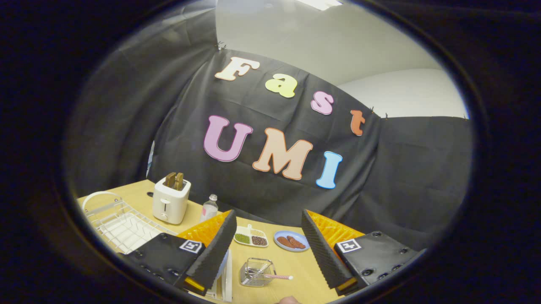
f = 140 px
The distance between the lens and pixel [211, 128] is 83.7 cm.
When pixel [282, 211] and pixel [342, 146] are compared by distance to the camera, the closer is pixel [282, 211].
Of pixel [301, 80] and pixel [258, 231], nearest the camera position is pixel [258, 231].
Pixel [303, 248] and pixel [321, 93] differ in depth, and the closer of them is pixel [303, 248].
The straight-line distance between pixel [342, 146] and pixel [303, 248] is 90.8 cm.
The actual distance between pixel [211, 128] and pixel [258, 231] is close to 76.1 cm.
